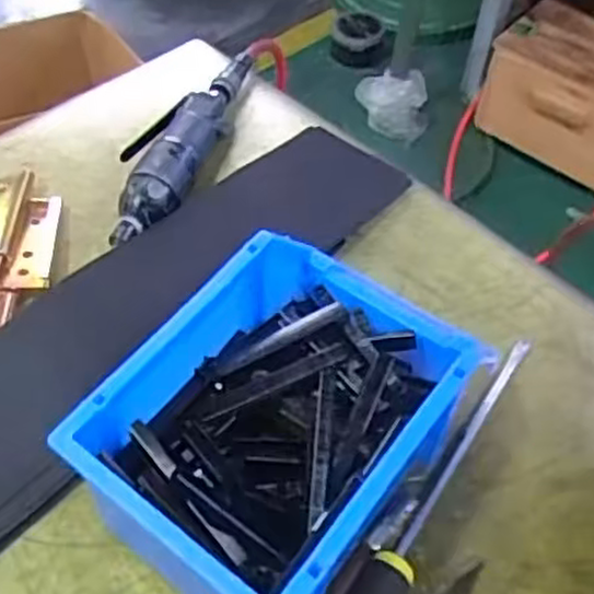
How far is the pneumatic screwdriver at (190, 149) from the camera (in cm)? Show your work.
Opposite edges: (247, 51), (112, 247)
True size across the line of sight: about 20.7 cm
Size in pixels = sqrt((247 - 112)^2 + (247 - 51)^2) = 238 px
Focal length: about 810 px
Distance from the camera = focal length * true size / size in pixels = 810 * 20.7 / 238 = 70.4 cm
